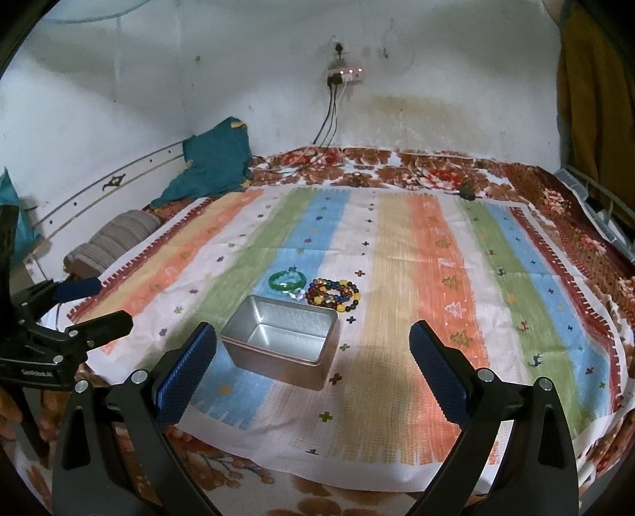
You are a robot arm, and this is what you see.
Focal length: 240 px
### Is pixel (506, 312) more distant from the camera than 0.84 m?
no

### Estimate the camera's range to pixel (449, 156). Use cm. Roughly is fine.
That's 92 cm.

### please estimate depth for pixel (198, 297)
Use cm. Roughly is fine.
Pixel (198, 297) sits about 45 cm away.

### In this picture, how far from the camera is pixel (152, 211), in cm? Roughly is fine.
Around 86 cm.

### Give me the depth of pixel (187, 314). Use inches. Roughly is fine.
The camera is 16 in from pixel (187, 314).

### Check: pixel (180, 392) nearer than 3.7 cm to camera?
no

